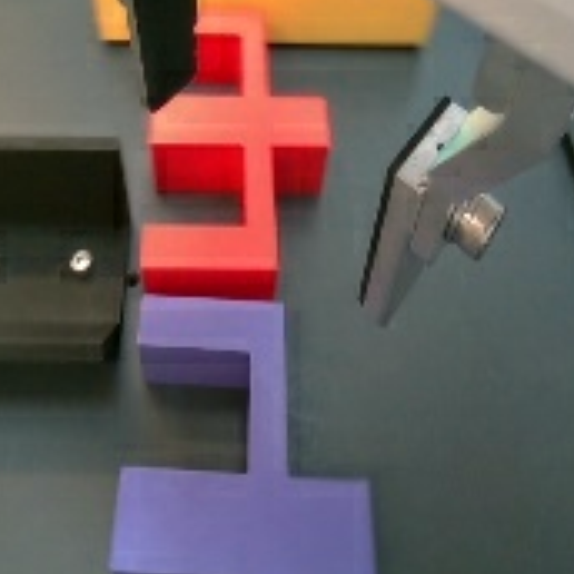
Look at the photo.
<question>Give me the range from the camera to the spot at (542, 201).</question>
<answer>33.4cm</answer>
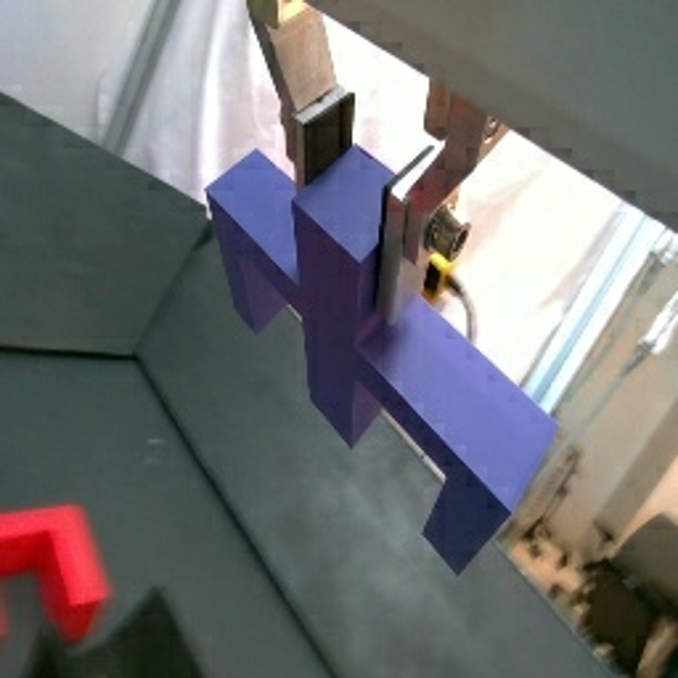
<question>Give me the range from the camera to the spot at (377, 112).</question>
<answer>59.1cm</answer>
